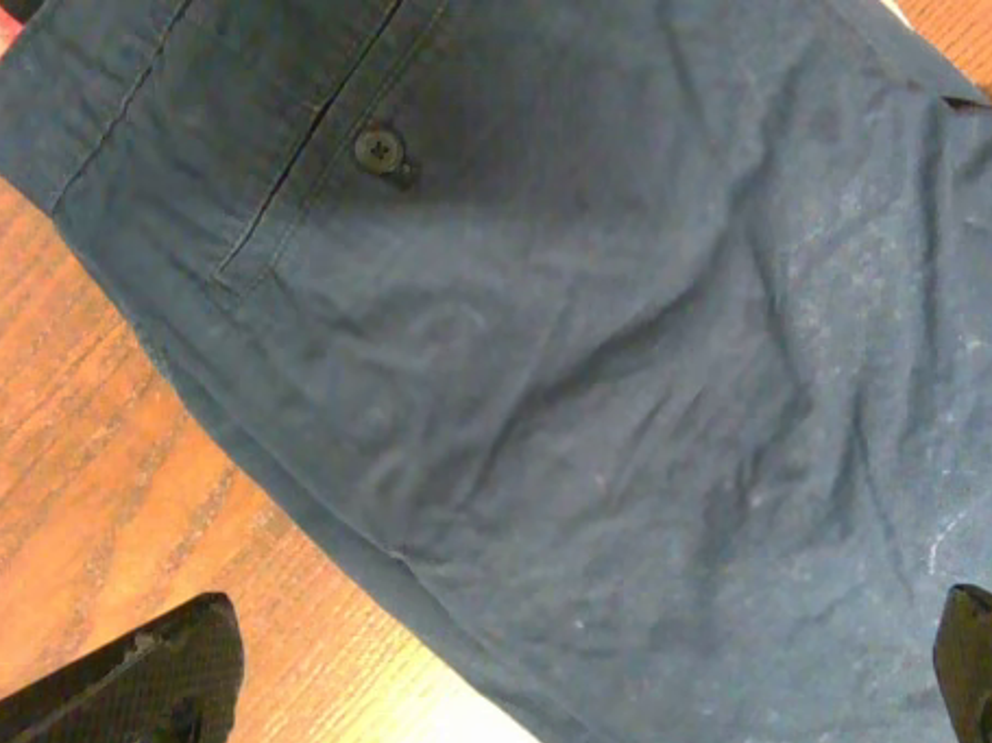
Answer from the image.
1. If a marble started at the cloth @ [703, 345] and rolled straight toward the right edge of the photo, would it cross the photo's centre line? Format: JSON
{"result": "no"}
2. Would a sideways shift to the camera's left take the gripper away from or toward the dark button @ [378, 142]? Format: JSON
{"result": "toward"}
